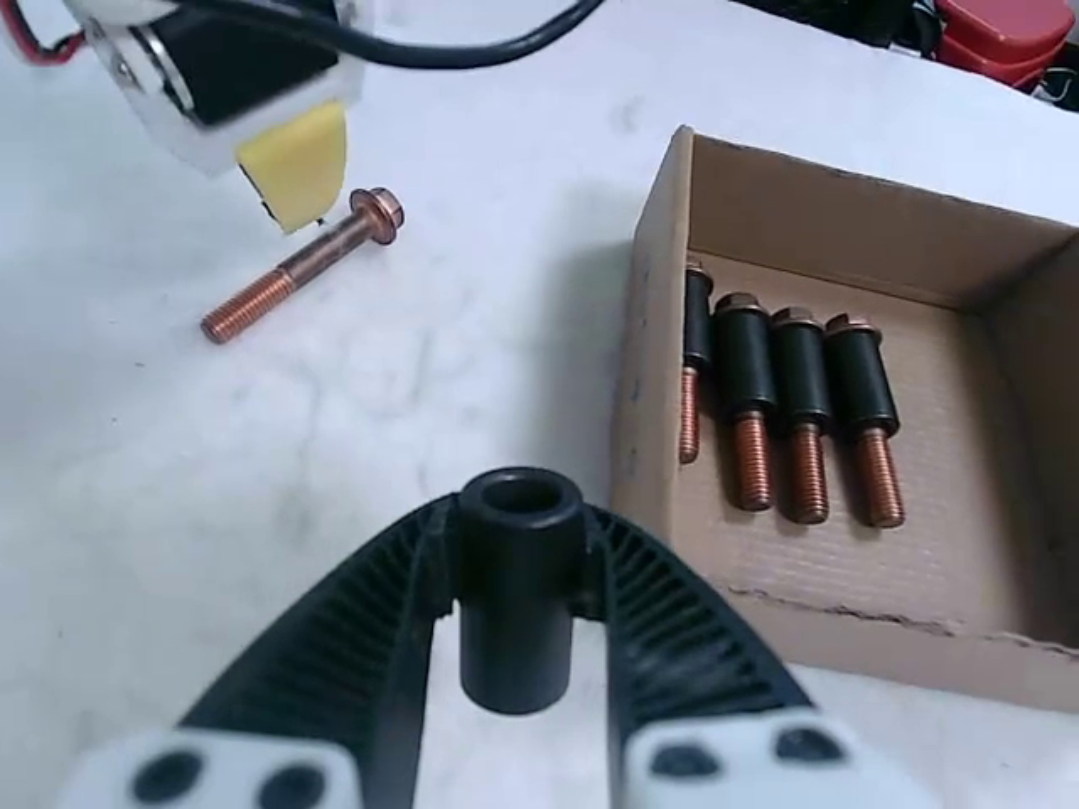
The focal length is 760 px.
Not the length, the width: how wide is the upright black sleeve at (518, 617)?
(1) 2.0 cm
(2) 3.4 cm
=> 1
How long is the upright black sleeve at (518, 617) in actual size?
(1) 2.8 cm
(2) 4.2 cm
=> 2
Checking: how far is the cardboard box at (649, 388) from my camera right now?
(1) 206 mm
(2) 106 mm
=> 1
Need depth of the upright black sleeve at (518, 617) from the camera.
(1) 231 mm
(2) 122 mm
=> 2
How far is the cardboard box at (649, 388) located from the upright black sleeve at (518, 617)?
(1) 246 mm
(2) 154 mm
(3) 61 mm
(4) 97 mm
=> 4
